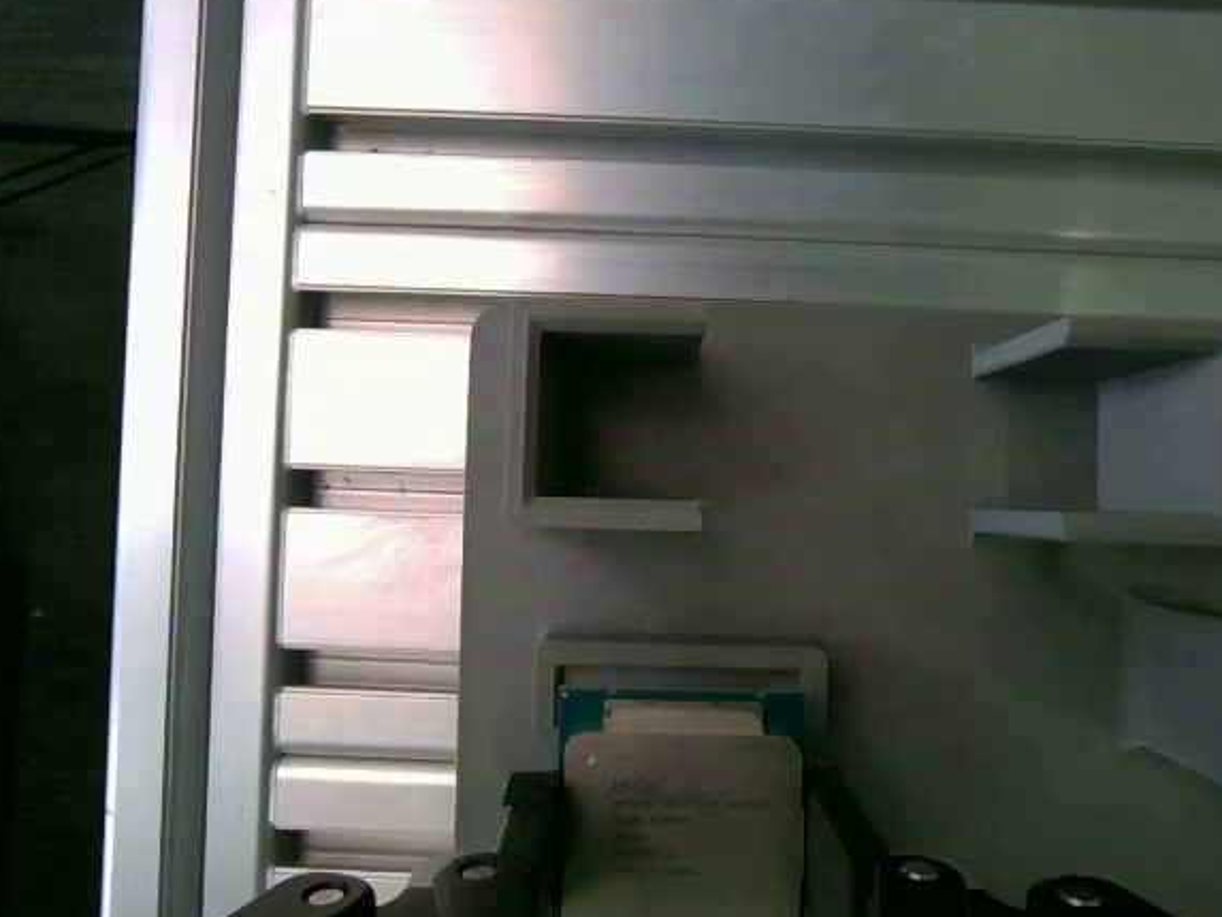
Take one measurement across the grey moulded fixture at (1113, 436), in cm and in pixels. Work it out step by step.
Real span ~ 3.8 cm
Endpoints: (1113, 541), (1115, 320)
Span in pixels = sqrt((1115 - 1113)**2 + (541 - 320)**2) = 221 px
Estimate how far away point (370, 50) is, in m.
0.189
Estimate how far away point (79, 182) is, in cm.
104.9
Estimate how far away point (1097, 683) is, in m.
0.180
